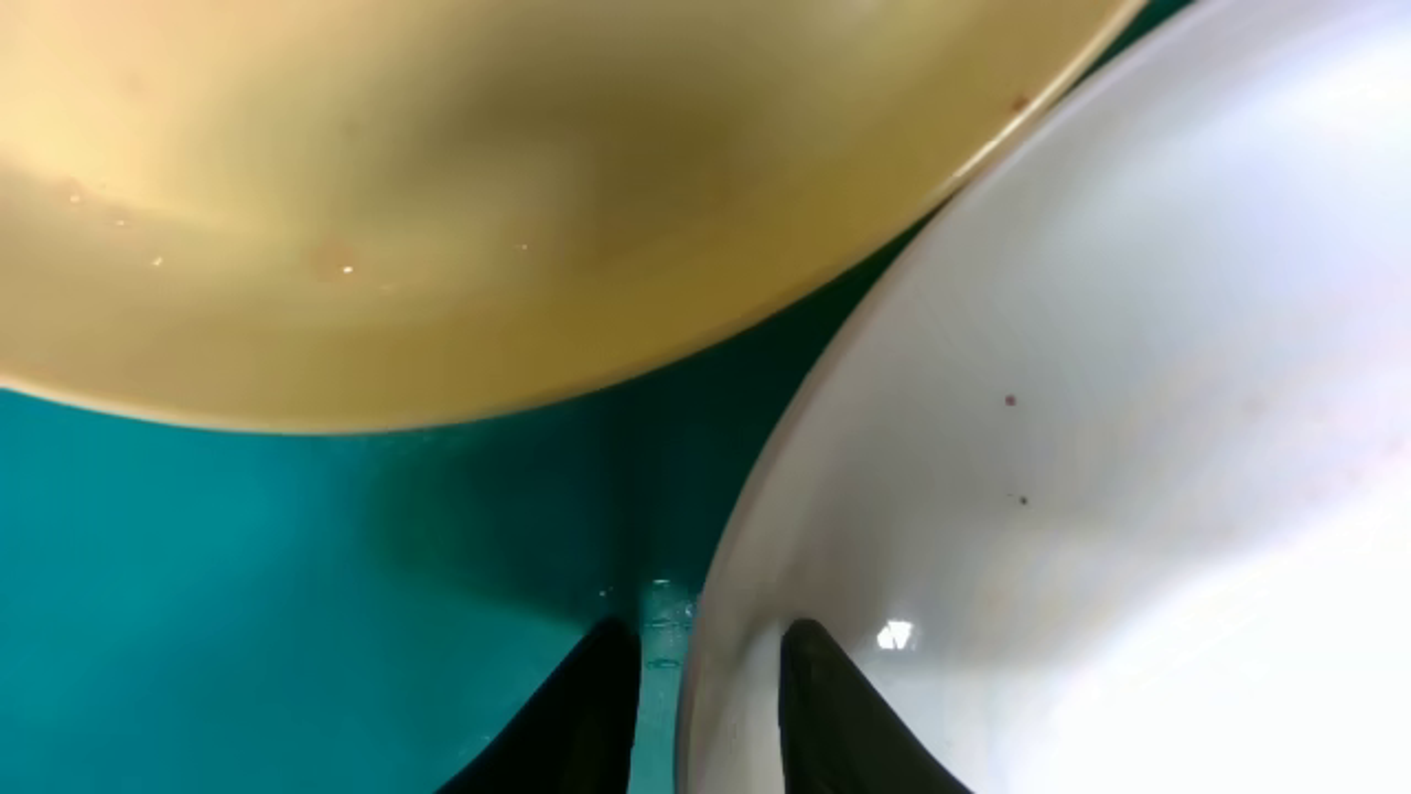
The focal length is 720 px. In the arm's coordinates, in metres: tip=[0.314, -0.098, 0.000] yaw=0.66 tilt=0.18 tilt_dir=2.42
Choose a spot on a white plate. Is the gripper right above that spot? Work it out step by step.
White plate: at (1094, 561)
Spot straight below the gripper: (702, 652)
Offset right in the picture ≈ 0.054 m
Offset up in the picture ≈ 0.010 m
Picture right, in the arm's axes = (cos(yaw), sin(yaw)) = (cos(0.66), sin(0.66)) = (0.790, 0.613)
Picture up, in the arm's axes = (-sin(yaw), cos(yaw)) = (-0.613, 0.790)
Move = offset right * picture right + offset up * picture up = 0.054 * (0.790, 0.613) + 0.010 * (-0.613, 0.790) = (0.037, 0.041) m
New position = tip + move = (0.314, -0.098) + (0.037, 0.041) = (0.351, -0.057) m
Distance to move = sqrt(0.037^2 + 0.041^2) = 0.055 m
Lined up (within 0.02 m)? 0.055 >= 0.02, so no
